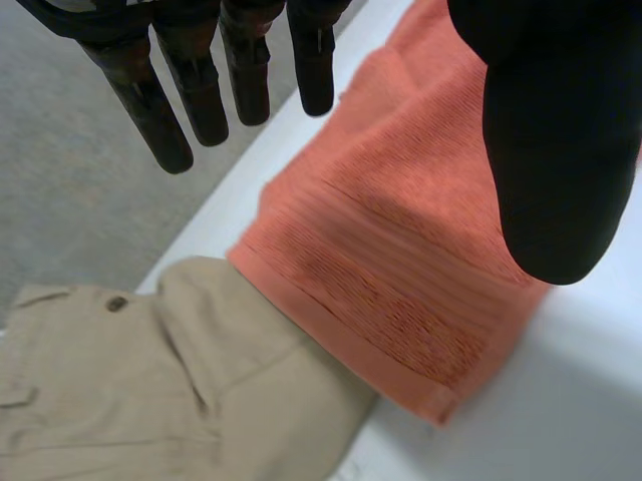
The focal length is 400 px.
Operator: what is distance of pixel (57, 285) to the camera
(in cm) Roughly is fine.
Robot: 61 cm
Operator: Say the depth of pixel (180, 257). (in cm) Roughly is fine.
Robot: 60 cm
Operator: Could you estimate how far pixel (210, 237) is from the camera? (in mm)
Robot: 544 mm
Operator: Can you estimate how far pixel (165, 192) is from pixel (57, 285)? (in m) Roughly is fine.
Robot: 0.22 m
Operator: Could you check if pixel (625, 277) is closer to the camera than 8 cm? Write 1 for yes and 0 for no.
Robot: 0
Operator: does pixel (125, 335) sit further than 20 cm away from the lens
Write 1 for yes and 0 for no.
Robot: 1
